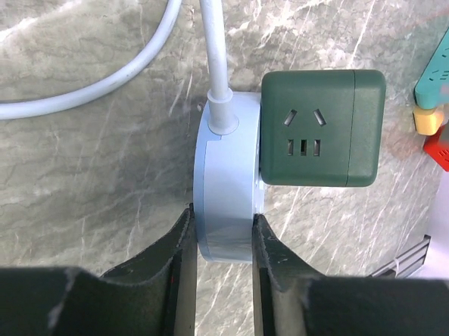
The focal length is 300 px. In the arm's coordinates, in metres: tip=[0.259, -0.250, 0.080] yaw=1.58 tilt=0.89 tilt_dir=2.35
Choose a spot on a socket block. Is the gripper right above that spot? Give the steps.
Socket block: pixel (322, 116)
Going straight down, the gripper lands at: (229, 218)
Error right in the image ≈ 0.035 m
Error up in the image ≈ 0.050 m
Image right, in the arm's axes = (cos(yaw), sin(yaw)) = (cos(1.58), sin(1.58)) = (-0.009, 1.000)
Image up, in the arm's axes = (-sin(yaw), cos(yaw)) = (-1.000, -0.009)
Move = error right × image right + error up × image up = 0.035 × (-0.009, 1.000) + 0.050 × (-1.000, -0.009) = (-0.050, 0.035) m
New position = tip + move = (0.259, -0.250) + (-0.050, 0.035) = (0.209, -0.215) m
Length of the move = √((-0.050)² + 0.035²) = 0.061 m
Lined up (within 0.02 m)? 0.061 ≥ 0.02, so no
